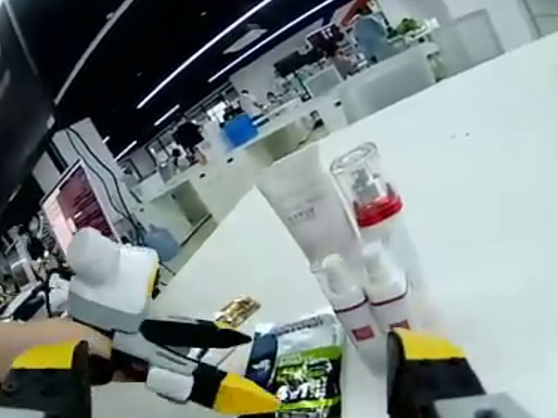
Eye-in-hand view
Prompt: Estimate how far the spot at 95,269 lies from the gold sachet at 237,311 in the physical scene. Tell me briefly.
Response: roughly 28.4cm

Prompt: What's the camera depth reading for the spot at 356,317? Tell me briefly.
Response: 21.4cm from the camera.

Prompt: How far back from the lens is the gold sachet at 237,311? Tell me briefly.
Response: 44.9cm or so.

